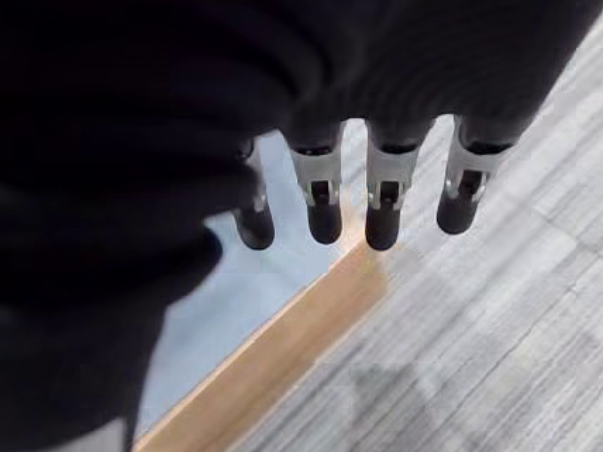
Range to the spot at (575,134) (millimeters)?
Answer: About 649mm.
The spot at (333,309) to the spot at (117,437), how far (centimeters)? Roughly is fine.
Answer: Roughly 51cm.
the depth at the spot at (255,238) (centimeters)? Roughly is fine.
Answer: It's 17cm away.
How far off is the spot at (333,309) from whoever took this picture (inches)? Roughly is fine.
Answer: Approximately 22in.
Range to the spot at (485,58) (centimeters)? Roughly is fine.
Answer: 7cm or so.
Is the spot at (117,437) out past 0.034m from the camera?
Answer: yes
